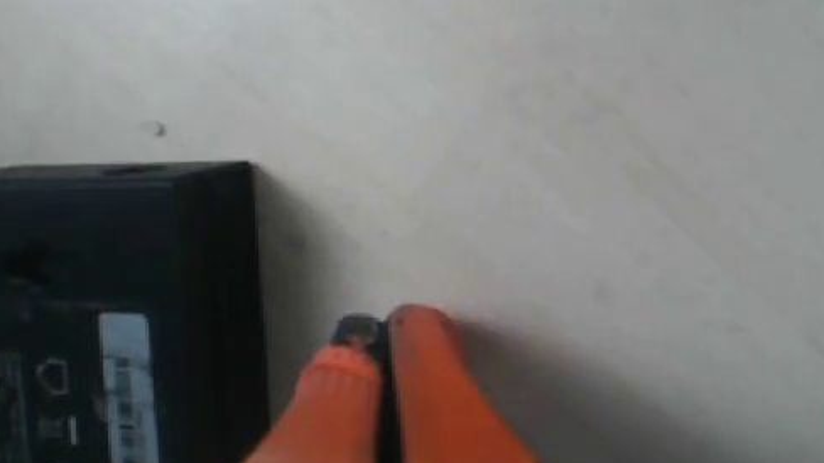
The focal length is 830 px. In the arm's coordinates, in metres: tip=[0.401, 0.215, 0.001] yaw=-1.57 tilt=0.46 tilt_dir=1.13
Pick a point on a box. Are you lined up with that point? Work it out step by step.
Box: at (93, 355)
Going straight down, the gripper lands at: (423, 338)
Gap right in the picture ≈ -0.042 m
Gap up in the picture ≈ 0.000 m
Picture right, in the arm's axes = (cos(yaw), sin(yaw)) = (cos(-1.57), sin(-1.57)) = (0.001, -1.000)
Picture up, in the arm's axes = (-sin(yaw), cos(yaw)) = (1.000, 0.001)
Move = gap right * picture right + gap up * picture up = -0.042 * (0.001, -1.000) + 0.000 * (1.000, 0.001) = (0.000, 0.042) m
Target = tip + move = (0.401, 0.215) + (0.000, 0.042) = (0.401, 0.257) m
Distance to move = sqrt(0.000^2 + 0.042^2) = 0.042 m
Lined up (within 0.02 m)? 0.042 >= 0.02, so no
